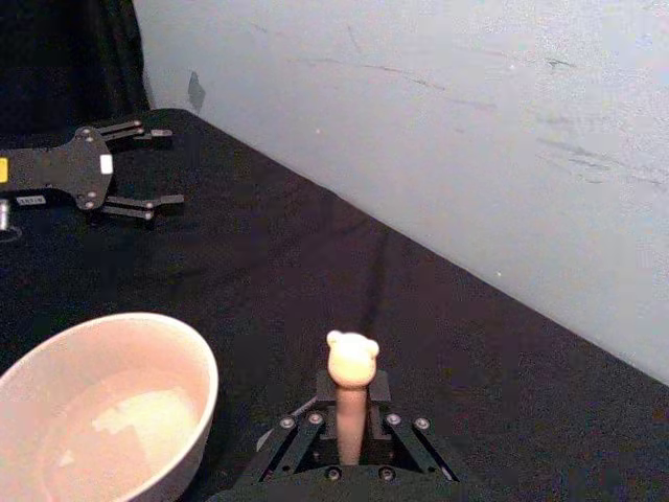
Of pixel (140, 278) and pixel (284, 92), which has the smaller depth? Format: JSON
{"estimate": "pixel (140, 278)"}
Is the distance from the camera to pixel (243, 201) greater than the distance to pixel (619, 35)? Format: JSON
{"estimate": true}
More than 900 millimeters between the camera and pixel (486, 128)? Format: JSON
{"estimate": false}
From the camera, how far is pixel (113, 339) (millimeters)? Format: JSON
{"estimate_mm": 291}
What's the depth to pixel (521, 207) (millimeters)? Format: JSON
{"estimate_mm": 385}
